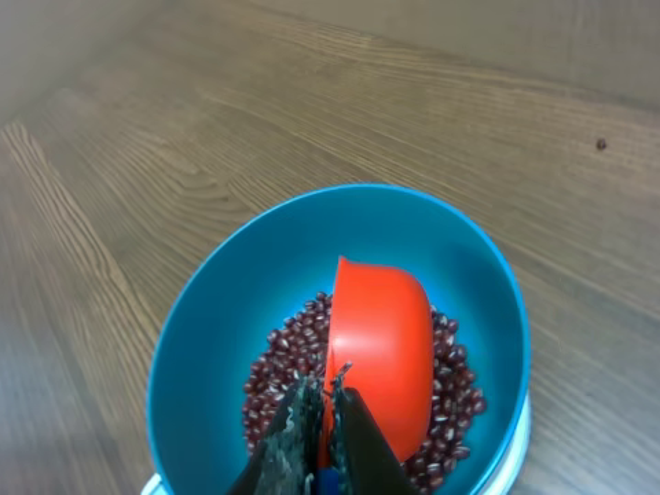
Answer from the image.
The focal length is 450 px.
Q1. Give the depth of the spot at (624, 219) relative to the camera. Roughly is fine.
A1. 11 inches.

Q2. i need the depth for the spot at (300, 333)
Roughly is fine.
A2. 10 inches.

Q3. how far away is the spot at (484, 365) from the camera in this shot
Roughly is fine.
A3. 8 inches.

